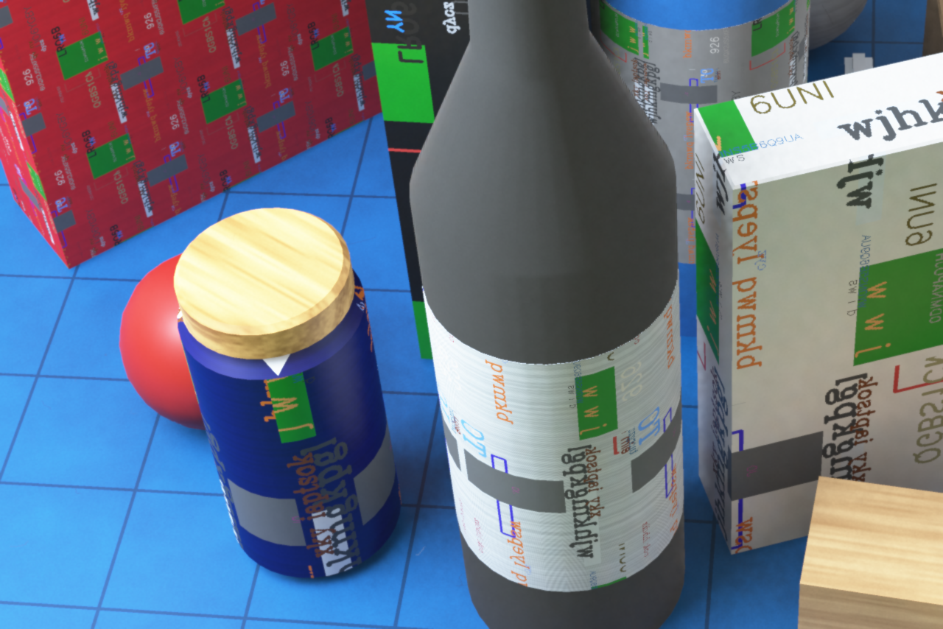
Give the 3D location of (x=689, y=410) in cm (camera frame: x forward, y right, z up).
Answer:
(77.7, 8.1, -3.6)

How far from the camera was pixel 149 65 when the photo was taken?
0.817 meters

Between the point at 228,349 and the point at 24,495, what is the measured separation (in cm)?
16.3

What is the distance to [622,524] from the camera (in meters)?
0.658

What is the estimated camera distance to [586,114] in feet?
1.828

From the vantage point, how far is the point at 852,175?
24.02 inches

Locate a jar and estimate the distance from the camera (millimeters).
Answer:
[289,390], 661 millimeters

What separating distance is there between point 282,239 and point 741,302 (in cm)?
14.7

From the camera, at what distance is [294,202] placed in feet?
2.864

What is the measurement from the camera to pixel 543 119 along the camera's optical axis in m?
0.553

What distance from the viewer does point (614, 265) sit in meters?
0.575

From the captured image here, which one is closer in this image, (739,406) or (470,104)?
(470,104)

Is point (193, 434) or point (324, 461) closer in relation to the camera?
point (324, 461)

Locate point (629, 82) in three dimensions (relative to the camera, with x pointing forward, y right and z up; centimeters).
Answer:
(72.2, 5.4, 8.0)

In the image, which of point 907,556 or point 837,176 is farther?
point 907,556

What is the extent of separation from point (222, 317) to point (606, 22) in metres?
0.172

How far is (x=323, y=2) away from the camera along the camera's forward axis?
85.0cm

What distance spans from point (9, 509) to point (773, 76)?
31.8cm
